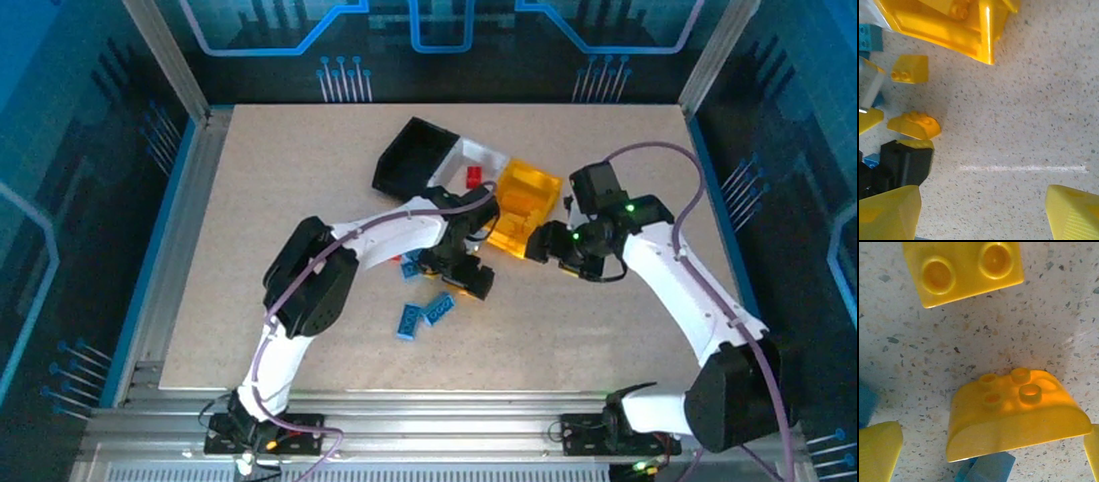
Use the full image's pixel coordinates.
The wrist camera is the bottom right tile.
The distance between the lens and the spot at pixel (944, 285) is 0.053 metres.
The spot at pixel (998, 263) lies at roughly 0.052 metres from the camera.
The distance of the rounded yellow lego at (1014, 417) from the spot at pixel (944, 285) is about 0.052 metres.
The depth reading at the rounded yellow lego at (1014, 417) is 0.074 metres.
